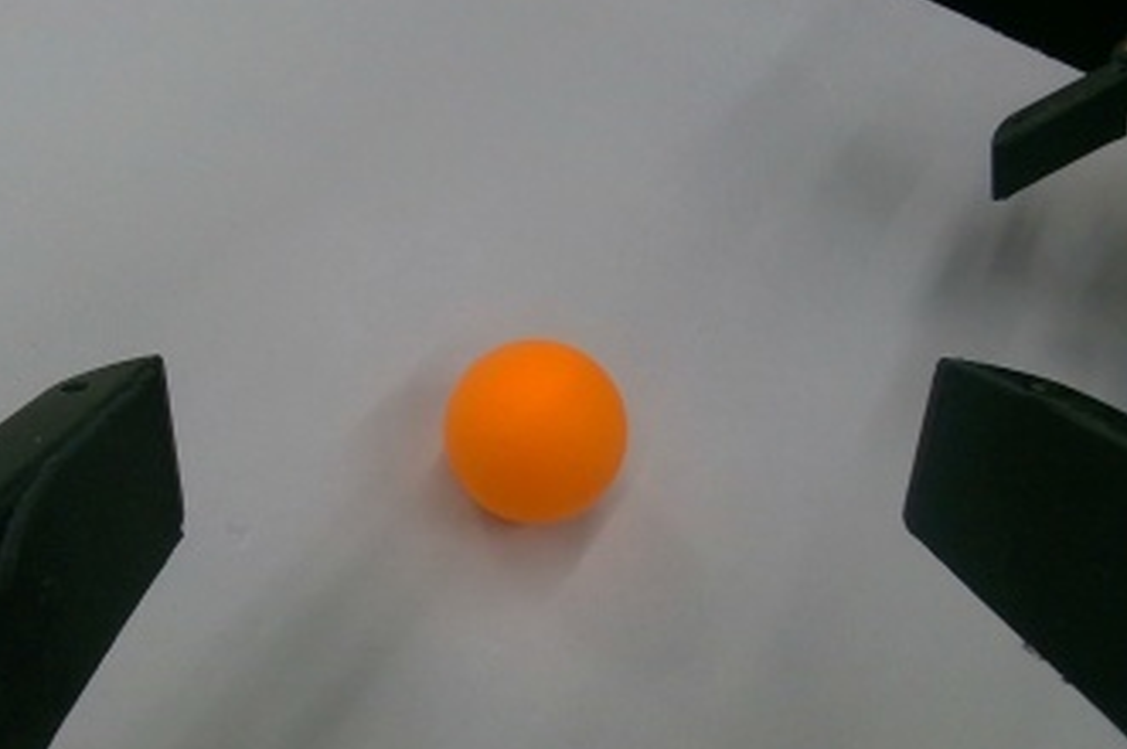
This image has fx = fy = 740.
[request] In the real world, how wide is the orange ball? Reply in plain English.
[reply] Close to 4 centimeters.
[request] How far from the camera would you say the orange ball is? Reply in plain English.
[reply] Maybe 15 centimeters.
